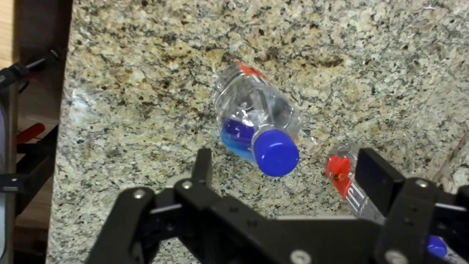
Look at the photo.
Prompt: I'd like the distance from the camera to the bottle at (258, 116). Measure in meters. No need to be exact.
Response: 0.22 meters

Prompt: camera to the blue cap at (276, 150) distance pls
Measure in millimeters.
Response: 186 millimeters

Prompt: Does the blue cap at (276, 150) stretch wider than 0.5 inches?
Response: yes

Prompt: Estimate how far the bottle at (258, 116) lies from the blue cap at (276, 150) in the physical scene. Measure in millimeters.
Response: 46 millimeters

